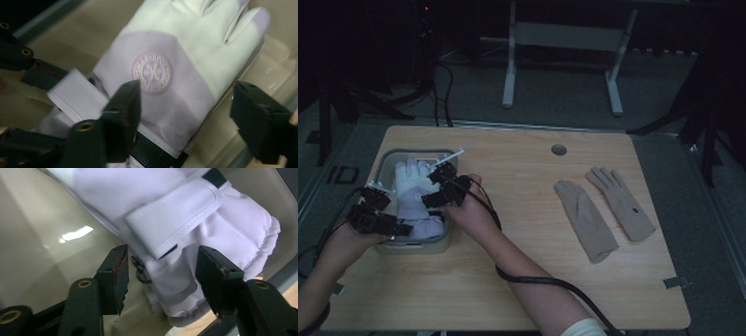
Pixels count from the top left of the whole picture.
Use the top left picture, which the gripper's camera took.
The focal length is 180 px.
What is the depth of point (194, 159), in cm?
16.9
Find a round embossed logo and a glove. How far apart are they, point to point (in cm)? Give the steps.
Round embossed logo: at (152, 71), depth ~ 13.1 cm
Glove: at (180, 49), depth ~ 13.9 cm
Gap across the image ~ 2.7 cm
Depth gap = 13.9 - 13.1 = 0.8 cm
Straight-line distance = sqrt(gap across the image**2 + depth gap**2) = sqrt(2.7**2 + 0.8**2) = 2.8 cm
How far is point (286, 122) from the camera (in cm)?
6.7
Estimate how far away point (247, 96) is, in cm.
8.2
